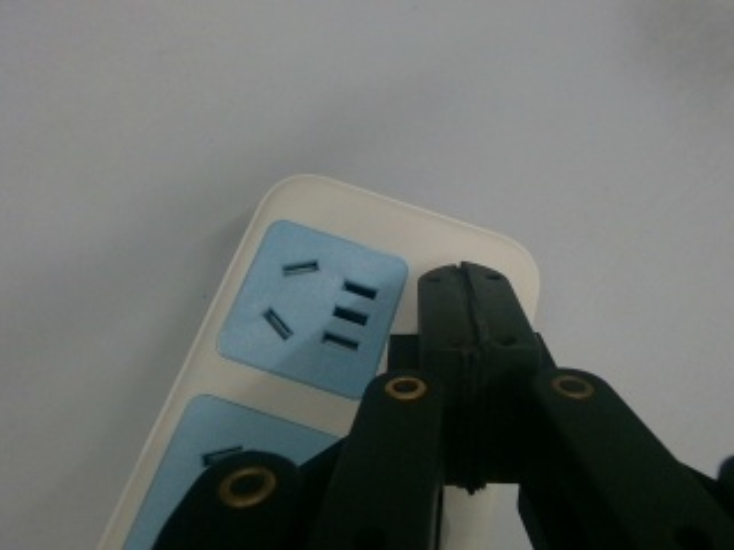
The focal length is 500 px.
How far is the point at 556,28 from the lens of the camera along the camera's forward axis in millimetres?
181

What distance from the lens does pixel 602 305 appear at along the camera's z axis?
145mm

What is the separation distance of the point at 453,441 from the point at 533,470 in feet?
0.044

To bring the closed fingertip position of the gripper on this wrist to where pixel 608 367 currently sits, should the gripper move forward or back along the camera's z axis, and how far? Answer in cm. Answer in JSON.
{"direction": "forward", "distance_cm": 2.7}

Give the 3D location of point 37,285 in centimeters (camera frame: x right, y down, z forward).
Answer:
(-9.0, 0.3, 14.5)

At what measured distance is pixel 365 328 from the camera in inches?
4.40

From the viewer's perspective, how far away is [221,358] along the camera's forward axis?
108 mm

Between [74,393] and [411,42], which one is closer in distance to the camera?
[74,393]

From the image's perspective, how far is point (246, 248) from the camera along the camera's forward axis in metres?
0.118

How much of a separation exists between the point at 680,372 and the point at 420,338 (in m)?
0.103

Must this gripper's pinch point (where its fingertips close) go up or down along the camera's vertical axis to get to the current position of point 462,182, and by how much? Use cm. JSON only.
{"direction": "up", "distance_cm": 3.7}

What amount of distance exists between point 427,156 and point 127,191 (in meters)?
0.092

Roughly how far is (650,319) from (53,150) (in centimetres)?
18.9

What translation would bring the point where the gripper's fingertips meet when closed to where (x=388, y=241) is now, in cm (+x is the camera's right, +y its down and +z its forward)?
(-1.5, -1.5, 0.7)

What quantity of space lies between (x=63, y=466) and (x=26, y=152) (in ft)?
0.307

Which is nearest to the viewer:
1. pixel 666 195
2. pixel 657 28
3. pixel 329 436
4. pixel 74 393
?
pixel 329 436

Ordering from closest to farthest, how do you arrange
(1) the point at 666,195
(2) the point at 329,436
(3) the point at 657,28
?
(2) the point at 329,436
(1) the point at 666,195
(3) the point at 657,28

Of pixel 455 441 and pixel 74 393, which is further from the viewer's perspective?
pixel 74 393

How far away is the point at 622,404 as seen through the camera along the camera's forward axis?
0.212 feet

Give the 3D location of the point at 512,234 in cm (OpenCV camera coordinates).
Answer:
(4.6, -1.3, 15.3)

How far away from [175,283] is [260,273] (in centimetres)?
4.3

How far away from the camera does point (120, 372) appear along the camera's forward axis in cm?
13.8

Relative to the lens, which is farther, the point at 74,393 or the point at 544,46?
the point at 544,46

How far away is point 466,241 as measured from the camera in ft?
0.394

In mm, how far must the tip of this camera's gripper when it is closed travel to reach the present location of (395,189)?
58

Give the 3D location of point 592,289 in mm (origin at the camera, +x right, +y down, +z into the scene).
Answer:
(69, 5, 147)

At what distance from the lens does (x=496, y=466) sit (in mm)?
79
